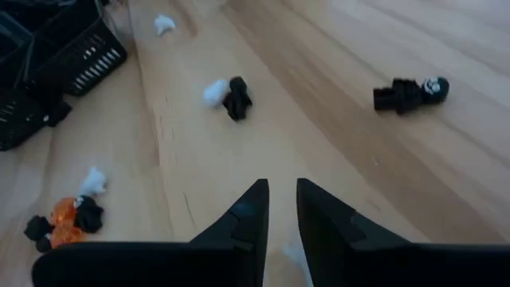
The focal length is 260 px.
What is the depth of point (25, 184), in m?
0.28
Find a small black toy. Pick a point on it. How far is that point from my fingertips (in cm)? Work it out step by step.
Where the fingertips would meet: pixel (281, 189), depth ≈ 10.9 cm
Small black toy: pixel (401, 98), depth ≈ 13.7 cm
Forward = object depth − fingertip depth = 13.7 − 10.9 = 2.8 cm
Right of the fingertips ≈ 6.6 cm
Down from the fingertips ≈ -4.3 cm
Distance = √(forward² + right² + down²) = √(2.8² + 6.6² + (-4.3)²) = 8.4 cm
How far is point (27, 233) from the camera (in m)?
0.20
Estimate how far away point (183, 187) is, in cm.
18.0
